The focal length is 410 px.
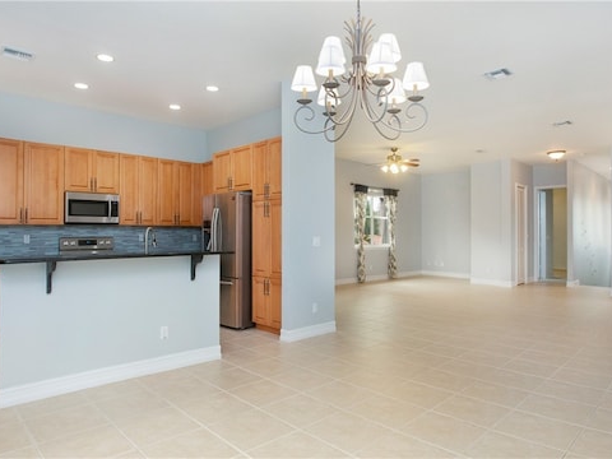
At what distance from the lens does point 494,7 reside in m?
3.15

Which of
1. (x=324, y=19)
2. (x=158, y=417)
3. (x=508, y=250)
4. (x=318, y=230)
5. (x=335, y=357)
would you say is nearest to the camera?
(x=158, y=417)

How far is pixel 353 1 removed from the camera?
3053mm

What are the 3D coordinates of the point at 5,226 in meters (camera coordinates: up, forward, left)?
(0.04, 5.29, 3.81)

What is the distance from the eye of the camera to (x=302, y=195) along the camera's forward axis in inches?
192

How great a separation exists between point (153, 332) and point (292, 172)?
7.39 ft

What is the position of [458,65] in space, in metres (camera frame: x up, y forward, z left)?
(1.69, 4.25, -1.58)

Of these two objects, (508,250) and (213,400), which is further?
(508,250)

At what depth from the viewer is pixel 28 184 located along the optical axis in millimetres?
5280

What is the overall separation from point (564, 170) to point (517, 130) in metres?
4.11

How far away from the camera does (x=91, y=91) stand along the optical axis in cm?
514

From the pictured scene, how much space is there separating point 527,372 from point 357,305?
354 centimetres

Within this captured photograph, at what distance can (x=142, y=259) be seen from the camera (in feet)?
11.9

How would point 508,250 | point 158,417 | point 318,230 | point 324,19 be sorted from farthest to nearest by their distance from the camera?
point 508,250, point 318,230, point 324,19, point 158,417

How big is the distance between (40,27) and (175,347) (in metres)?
3.03

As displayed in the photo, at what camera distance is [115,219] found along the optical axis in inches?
232

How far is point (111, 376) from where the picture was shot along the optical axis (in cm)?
348

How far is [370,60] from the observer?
8.49 feet

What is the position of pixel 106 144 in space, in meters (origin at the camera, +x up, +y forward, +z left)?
(1.24, 6.08, 2.91)

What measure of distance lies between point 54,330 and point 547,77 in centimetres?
541

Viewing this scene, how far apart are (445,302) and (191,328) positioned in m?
4.90

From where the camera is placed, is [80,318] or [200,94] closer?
[80,318]
